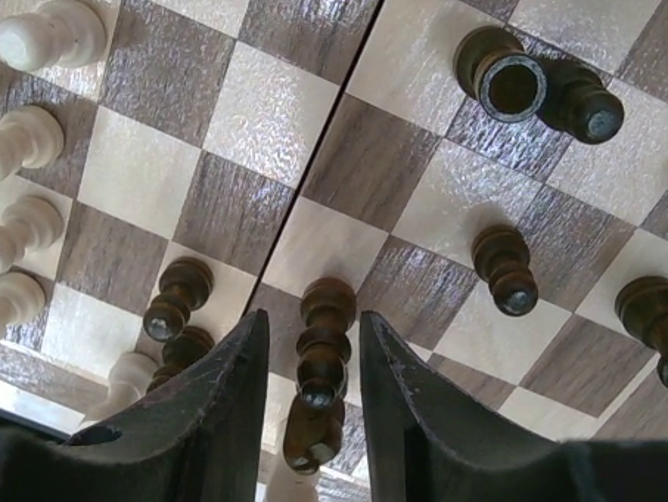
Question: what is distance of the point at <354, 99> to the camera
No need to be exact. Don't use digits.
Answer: One hundred forty-seven millimetres

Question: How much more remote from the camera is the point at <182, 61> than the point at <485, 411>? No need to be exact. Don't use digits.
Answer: Sixty millimetres

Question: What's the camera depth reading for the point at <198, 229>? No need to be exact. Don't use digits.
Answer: One hundred sixty-seven millimetres

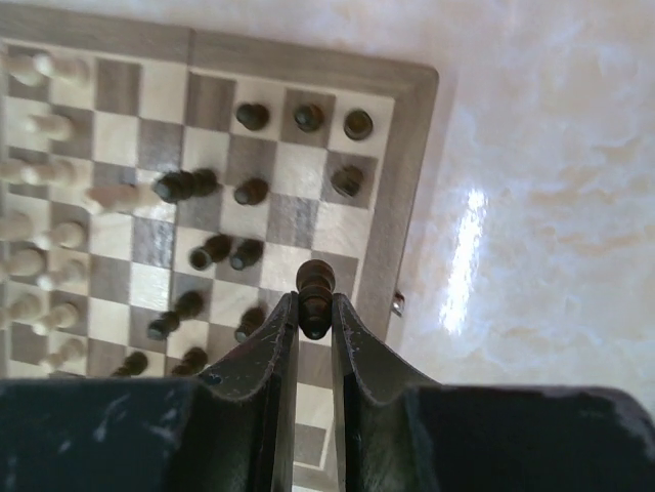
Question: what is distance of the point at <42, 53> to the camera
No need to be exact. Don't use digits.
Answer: Two hundred forty-one millimetres

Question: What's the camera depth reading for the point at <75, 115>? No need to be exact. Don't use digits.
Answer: Two hundred forty-seven millimetres

